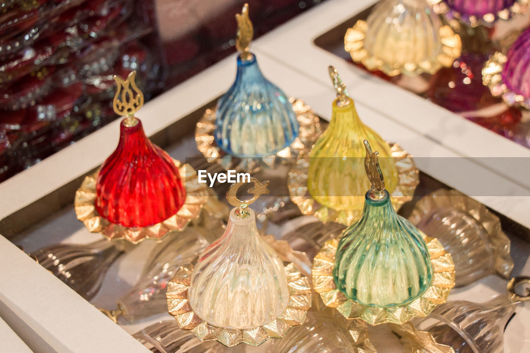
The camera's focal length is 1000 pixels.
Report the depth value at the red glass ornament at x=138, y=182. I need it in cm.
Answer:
63.5 cm.
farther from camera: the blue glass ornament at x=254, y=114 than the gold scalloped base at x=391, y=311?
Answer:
Yes.
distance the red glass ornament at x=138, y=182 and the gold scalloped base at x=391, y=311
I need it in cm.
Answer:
17.9 cm.
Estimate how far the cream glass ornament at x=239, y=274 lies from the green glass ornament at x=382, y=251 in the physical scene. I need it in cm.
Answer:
8.4 cm.
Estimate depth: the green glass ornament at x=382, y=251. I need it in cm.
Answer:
58.2 cm.
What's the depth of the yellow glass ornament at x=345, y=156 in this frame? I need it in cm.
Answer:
64.5 cm.
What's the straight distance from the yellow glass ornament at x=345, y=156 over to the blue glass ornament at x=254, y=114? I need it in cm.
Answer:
7.5 cm.
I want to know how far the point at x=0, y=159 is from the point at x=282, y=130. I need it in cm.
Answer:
21.9 cm.
